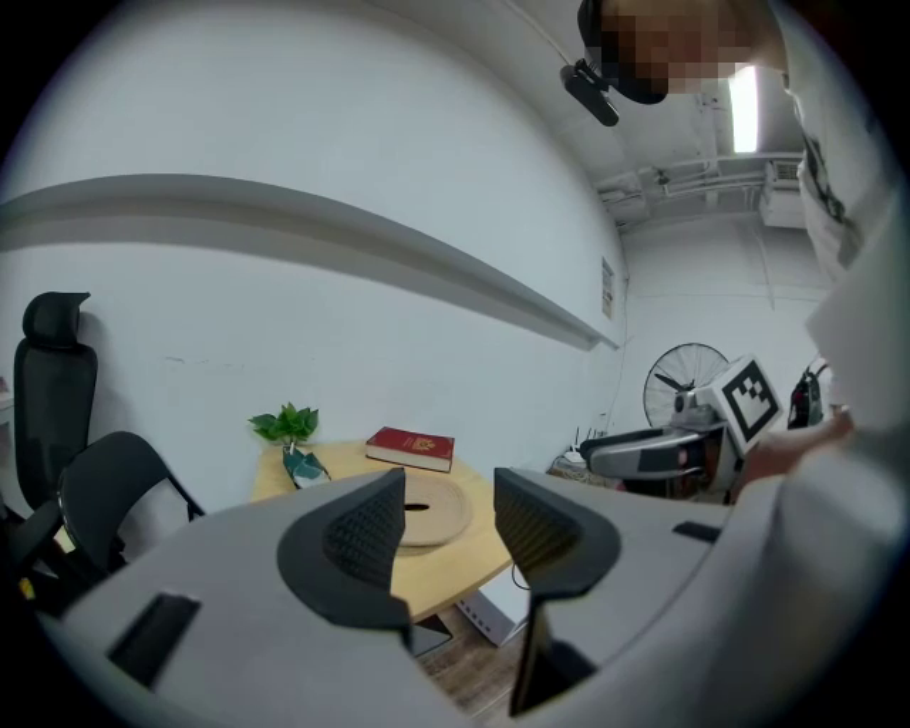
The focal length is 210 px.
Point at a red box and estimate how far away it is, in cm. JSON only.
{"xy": [414, 448], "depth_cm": 66.0}
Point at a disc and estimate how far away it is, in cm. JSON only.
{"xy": [428, 516], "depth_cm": 35.3}
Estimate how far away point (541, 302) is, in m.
1.217
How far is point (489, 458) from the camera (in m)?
1.208
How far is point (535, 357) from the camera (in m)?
1.380
